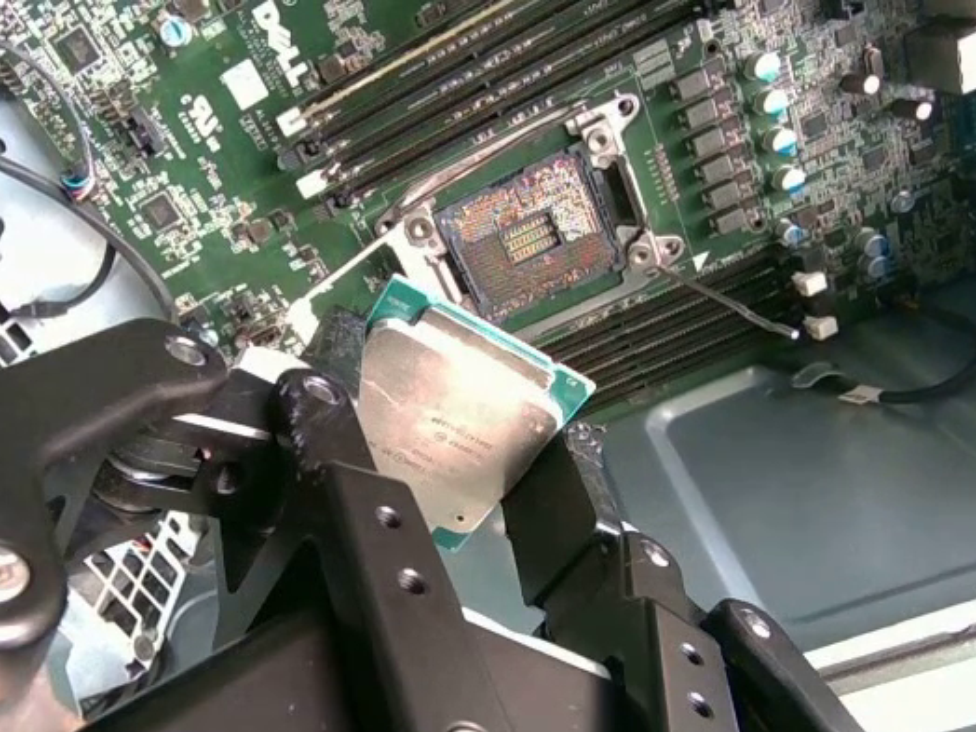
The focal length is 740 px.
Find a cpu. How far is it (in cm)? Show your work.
Position in the image: (464, 427)
Edges: (365, 331), (525, 470)
Size in the image = √((525 − 365)² + (470 − 331)²) = 212 px
Actual size ≈ 4.1 cm
Depth = focal length × actual size / size in the image = 740 × 4.1 / 212 = 14.3 cm
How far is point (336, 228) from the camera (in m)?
0.281
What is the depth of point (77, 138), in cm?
26.5
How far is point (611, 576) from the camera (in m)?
0.117
